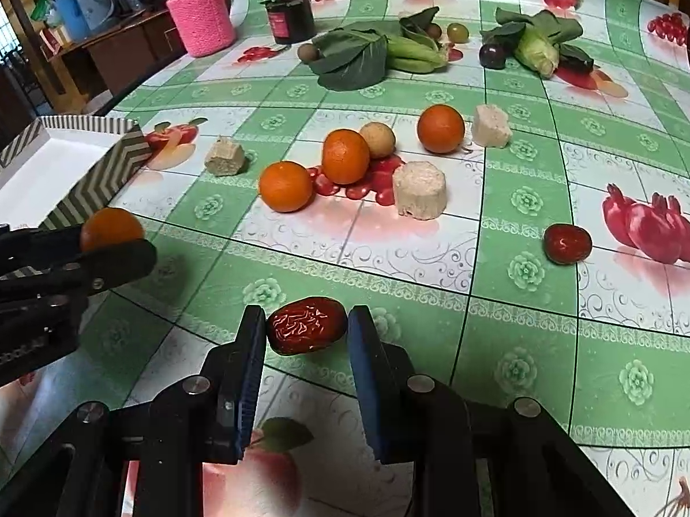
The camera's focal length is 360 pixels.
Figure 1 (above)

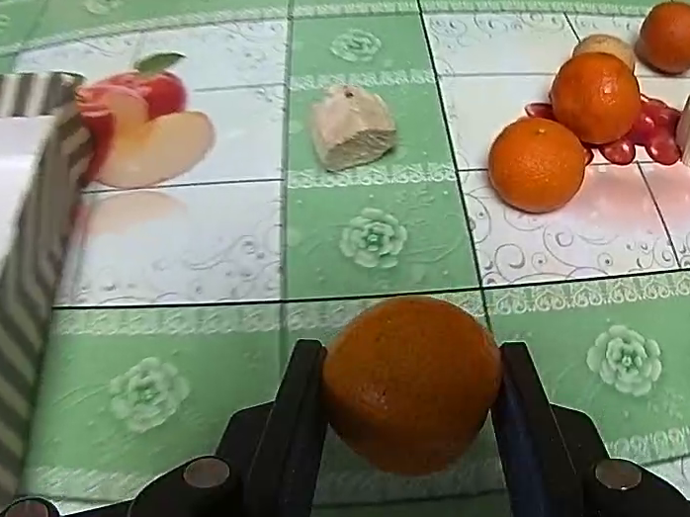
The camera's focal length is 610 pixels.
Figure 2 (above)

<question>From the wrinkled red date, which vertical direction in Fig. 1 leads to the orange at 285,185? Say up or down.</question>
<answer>up</answer>
